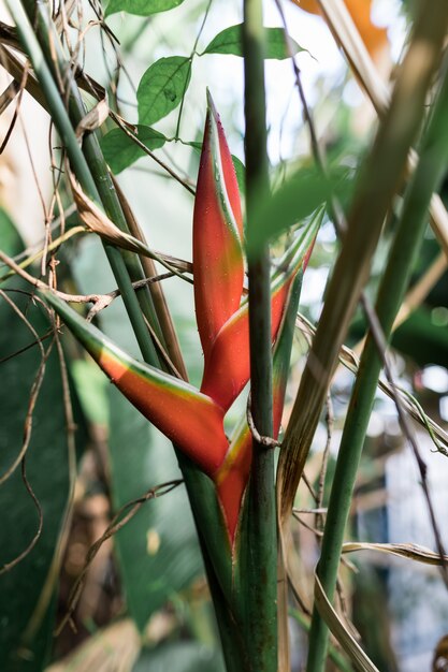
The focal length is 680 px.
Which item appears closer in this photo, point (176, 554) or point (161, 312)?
point (161, 312)

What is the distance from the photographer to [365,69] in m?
0.27

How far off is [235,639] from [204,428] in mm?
107

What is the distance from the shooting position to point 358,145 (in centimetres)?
31

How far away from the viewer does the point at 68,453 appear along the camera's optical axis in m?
0.76

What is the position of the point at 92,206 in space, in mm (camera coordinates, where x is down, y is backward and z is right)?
(-60, -311, -60)

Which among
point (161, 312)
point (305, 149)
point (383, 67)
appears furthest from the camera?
point (305, 149)

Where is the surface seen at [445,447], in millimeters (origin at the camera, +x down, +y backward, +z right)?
(68, -411, 134)

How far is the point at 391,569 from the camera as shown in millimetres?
1604

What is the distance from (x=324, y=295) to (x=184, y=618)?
3.74ft

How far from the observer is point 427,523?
143cm

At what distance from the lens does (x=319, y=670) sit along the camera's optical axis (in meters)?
0.35

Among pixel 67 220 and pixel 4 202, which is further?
pixel 4 202

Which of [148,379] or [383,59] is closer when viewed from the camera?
[148,379]

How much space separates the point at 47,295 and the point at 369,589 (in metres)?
1.15

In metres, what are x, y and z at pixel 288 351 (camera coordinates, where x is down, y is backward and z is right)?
(0.01, -0.33, 0.03)

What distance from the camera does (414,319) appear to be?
2.68ft

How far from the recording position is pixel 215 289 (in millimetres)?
347

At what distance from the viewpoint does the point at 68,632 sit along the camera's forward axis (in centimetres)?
140

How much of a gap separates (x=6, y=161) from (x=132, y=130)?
1.74ft

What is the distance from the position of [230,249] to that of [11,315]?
0.45 m

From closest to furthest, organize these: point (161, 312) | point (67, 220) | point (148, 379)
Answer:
point (148, 379) → point (161, 312) → point (67, 220)

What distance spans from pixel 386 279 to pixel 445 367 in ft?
3.47
